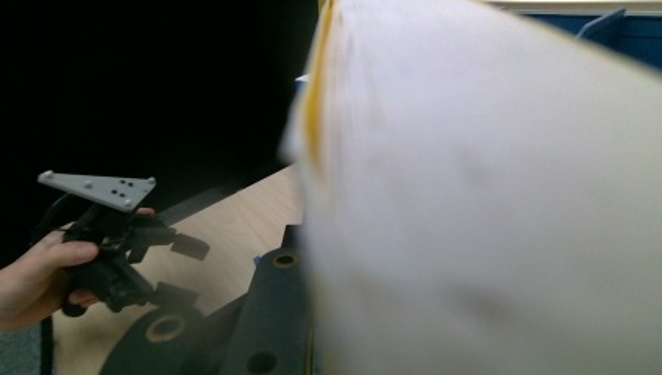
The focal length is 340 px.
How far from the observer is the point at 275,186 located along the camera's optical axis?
604 millimetres

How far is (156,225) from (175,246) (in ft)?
0.108

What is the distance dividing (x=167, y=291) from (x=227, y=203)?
0.266 m

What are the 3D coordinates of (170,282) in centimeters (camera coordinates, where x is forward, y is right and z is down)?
(44.4, -21.0, 12.5)

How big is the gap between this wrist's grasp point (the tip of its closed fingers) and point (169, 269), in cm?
43.4

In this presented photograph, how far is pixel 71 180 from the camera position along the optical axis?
11.28 inches

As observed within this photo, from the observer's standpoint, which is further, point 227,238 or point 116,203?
point 227,238

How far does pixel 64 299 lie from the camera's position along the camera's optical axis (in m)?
0.337

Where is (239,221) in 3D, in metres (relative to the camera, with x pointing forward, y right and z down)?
(0.535, -0.143, 0.054)

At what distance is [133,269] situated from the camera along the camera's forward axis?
1.039 ft

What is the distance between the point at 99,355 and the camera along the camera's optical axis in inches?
14.47

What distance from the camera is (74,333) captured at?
0.396 meters

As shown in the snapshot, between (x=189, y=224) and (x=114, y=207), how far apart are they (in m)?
0.256

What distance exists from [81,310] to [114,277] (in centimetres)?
8.7

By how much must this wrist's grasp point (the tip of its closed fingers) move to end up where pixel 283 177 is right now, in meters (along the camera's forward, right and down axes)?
(0.512, -0.095, -0.024)

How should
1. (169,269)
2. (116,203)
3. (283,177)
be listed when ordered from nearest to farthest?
(116,203)
(169,269)
(283,177)

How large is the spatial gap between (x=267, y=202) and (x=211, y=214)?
0.094m

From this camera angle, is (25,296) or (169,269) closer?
(25,296)

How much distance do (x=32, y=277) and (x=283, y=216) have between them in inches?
11.95

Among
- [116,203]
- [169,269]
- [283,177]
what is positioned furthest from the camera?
[283,177]

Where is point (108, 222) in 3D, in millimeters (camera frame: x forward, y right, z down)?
(308, -203, 33)

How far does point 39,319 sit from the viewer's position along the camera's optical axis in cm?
33.0

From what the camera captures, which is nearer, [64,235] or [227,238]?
[64,235]

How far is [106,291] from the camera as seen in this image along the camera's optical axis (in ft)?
0.971

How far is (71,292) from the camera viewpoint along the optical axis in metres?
0.335
